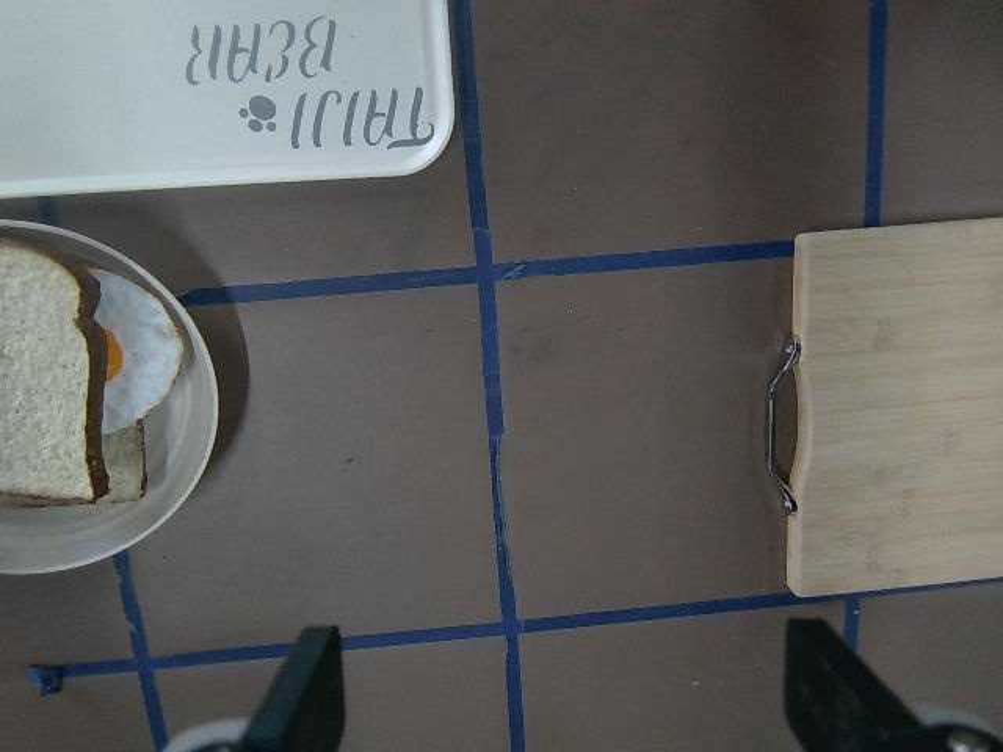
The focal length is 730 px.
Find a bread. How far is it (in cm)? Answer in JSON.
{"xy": [54, 348], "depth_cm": 38.4}
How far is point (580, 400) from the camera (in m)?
0.453
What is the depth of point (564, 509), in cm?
47.0
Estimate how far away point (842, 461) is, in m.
0.456
